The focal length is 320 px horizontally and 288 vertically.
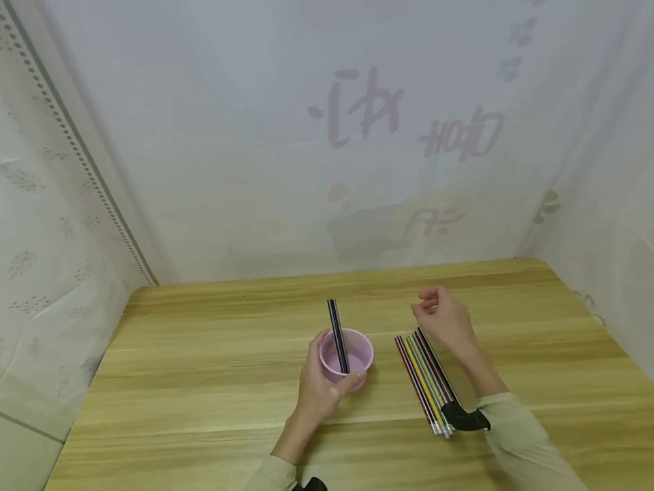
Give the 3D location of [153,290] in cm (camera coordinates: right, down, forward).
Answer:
(-42.0, 12.2, 73.2)

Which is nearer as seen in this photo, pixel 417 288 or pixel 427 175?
pixel 427 175

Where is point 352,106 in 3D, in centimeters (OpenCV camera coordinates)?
(3.7, -23.1, 48.4)

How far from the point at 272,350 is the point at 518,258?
0.633m

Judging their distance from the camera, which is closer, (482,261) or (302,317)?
(302,317)

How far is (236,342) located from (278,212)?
1.022 ft

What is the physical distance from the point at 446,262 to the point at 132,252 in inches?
28.56

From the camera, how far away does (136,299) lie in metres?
0.710

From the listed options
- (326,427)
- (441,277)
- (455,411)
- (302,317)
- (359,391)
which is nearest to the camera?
(455,411)

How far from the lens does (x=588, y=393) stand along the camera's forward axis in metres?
0.587

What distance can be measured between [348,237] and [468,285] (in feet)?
0.996

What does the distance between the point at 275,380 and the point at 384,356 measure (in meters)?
0.216

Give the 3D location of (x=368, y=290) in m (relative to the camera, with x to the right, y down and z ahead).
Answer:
(0.091, 0.112, 0.723)

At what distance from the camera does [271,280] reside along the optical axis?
748 millimetres

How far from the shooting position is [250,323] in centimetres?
67.3

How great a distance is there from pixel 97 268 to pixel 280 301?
1.210 feet

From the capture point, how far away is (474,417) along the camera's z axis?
1.447ft

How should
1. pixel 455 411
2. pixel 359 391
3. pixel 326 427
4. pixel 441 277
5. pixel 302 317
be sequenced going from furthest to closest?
pixel 441 277 > pixel 302 317 > pixel 359 391 > pixel 326 427 > pixel 455 411

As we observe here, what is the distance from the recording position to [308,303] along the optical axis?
69.7 cm

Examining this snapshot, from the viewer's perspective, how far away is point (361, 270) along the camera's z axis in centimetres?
77.0

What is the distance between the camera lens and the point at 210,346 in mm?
638

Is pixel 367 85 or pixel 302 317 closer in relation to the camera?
pixel 367 85

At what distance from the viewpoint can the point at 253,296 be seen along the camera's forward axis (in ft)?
2.336
